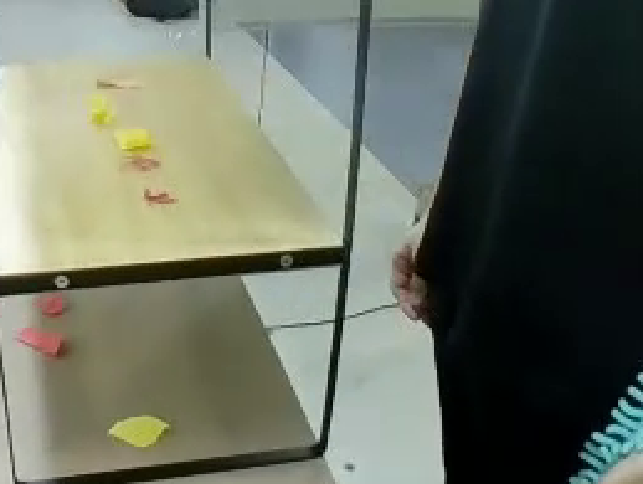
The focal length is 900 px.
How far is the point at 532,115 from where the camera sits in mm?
659

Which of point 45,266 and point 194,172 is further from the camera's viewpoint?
point 194,172

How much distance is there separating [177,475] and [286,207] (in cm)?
18.2

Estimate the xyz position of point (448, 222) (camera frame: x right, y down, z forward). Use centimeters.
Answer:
(11.2, -1.8, 79.3)

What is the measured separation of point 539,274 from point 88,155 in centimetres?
34.8

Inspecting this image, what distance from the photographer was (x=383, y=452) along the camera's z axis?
151.9 centimetres

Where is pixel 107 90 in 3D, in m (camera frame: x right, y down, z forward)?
(-0.168, -0.123, 0.706)

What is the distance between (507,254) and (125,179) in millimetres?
314

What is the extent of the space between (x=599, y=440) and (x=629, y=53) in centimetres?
29.0

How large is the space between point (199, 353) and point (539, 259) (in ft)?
0.879

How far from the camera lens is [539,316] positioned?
0.697m

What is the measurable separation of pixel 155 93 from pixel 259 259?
278 millimetres

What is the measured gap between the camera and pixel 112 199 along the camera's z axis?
20.97 inches

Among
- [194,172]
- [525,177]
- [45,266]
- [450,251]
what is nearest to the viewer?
[45,266]

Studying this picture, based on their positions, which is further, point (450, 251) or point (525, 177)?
point (450, 251)

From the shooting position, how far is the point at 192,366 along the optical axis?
2.136 ft

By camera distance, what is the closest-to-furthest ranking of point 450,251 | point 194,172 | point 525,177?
1. point 194,172
2. point 525,177
3. point 450,251

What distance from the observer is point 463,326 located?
0.774 metres

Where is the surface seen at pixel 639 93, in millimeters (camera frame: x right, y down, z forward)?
(219, -100, 590)

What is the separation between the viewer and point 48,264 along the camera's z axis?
46.9cm

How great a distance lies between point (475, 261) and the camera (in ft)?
2.458

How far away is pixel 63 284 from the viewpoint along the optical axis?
0.468 metres

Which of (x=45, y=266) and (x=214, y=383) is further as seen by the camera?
(x=214, y=383)
